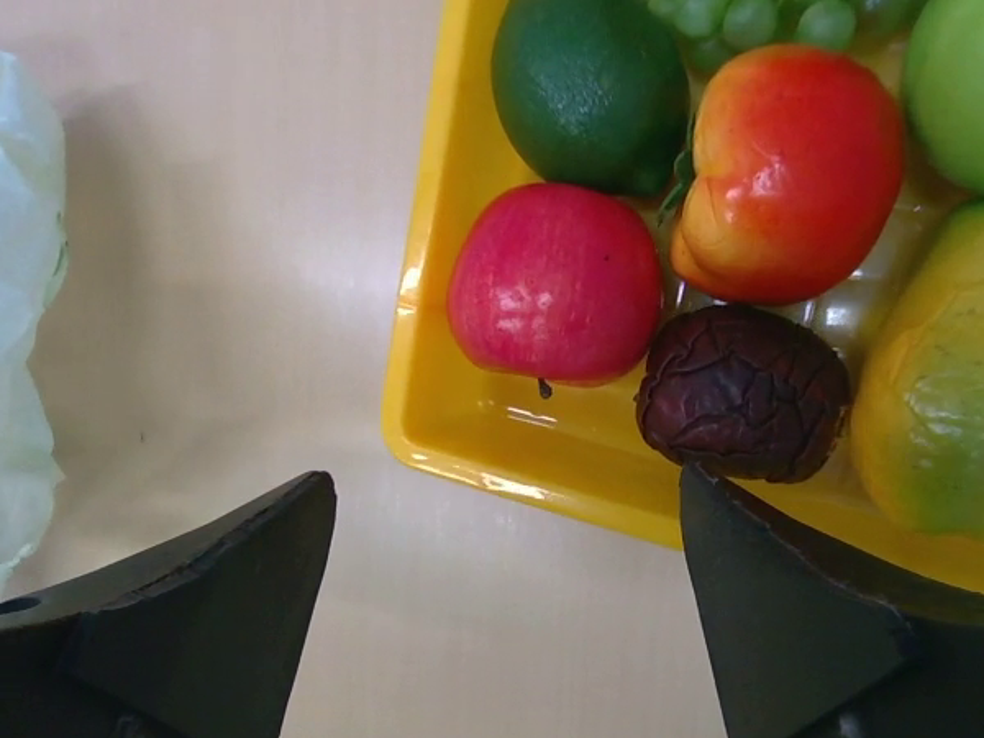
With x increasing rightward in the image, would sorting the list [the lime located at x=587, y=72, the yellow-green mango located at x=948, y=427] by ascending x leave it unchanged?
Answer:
Yes
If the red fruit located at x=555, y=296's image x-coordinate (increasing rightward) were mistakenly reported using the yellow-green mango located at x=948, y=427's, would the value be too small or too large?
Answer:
Too large
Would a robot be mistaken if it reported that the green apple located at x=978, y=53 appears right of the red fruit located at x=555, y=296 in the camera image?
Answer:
No
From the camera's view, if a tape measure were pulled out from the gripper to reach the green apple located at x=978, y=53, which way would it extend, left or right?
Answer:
Right
